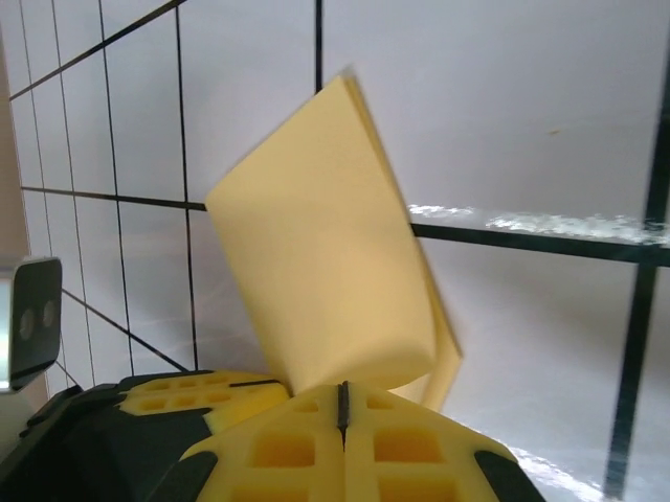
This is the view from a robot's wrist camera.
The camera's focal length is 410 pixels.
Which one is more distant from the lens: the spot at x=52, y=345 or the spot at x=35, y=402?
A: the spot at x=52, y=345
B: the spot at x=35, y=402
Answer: B: the spot at x=35, y=402
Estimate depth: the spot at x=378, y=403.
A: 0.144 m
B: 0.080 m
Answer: B: 0.080 m
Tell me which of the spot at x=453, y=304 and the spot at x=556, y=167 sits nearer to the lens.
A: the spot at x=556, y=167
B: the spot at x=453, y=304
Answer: A: the spot at x=556, y=167
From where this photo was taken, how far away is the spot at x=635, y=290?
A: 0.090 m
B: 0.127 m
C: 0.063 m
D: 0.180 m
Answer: A: 0.090 m
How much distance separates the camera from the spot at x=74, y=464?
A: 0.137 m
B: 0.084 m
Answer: A: 0.137 m
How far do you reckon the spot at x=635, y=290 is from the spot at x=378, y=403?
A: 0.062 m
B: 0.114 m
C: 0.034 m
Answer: A: 0.062 m
